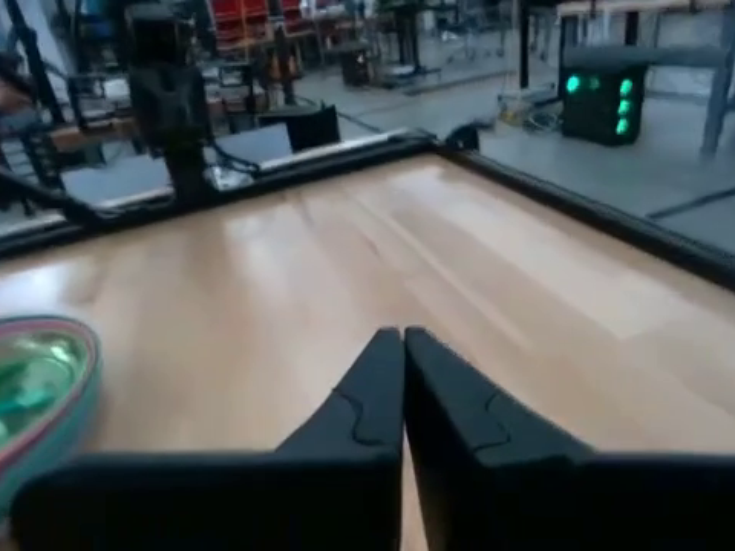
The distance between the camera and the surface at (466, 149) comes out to 74.5 centimeters.
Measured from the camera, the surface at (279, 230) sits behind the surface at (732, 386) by 31.2 centimeters.
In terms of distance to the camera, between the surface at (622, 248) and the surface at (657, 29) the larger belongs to the surface at (657, 29).
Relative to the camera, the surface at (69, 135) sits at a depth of 211.1 centimeters.
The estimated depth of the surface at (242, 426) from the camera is 31.4 centimeters.
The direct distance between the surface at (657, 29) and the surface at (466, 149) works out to 397.1 centimeters.
